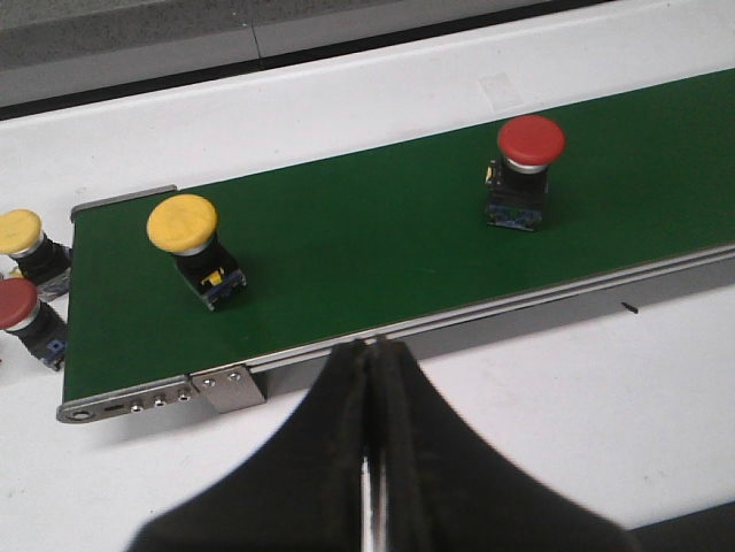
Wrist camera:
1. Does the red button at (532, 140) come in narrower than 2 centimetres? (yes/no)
no
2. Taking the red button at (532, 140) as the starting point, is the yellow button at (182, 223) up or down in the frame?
down
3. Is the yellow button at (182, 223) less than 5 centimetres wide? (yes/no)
yes
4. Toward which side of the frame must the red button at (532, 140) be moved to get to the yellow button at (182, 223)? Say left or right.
left
